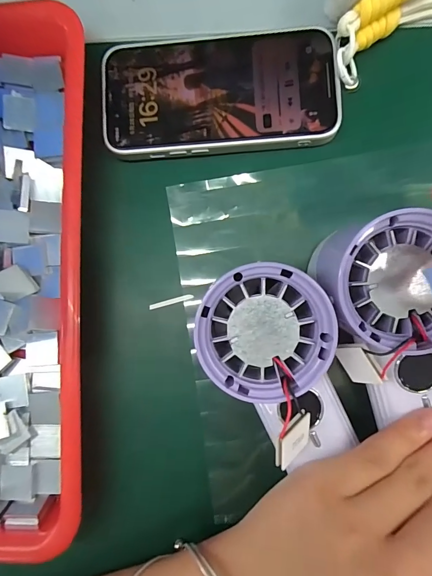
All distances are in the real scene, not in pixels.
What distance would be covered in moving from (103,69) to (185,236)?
123 mm

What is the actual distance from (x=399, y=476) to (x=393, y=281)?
0.287 ft

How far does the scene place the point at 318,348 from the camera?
0.155 m

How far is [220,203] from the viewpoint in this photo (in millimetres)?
220

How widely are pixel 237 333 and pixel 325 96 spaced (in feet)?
0.528

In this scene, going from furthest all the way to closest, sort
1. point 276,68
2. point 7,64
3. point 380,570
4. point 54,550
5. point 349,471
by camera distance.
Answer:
point 7,64
point 276,68
point 54,550
point 349,471
point 380,570

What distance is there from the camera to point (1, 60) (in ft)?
0.763

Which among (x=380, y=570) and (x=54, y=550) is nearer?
(x=380, y=570)

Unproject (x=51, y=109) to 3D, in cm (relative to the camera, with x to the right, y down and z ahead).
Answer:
(-11.5, -12.5, 23.3)

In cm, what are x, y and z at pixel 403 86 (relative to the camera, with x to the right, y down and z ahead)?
(12.3, -13.2, 21.8)

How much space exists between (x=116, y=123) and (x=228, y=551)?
0.259m

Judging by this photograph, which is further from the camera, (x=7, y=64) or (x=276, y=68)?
(x=7, y=64)

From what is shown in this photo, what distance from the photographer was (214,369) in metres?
0.155

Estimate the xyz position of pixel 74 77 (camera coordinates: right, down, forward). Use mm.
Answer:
(-91, -135, 213)

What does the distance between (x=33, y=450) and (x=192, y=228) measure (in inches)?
6.93

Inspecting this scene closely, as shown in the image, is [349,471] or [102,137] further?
[102,137]

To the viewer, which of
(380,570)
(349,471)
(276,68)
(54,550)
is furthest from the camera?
(276,68)

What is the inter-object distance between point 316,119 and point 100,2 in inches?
6.60

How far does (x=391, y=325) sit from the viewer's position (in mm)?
154

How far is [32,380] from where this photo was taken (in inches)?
8.69

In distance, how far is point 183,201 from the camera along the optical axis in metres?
0.220

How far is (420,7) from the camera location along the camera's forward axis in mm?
206

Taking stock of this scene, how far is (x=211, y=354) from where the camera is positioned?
15.8 cm
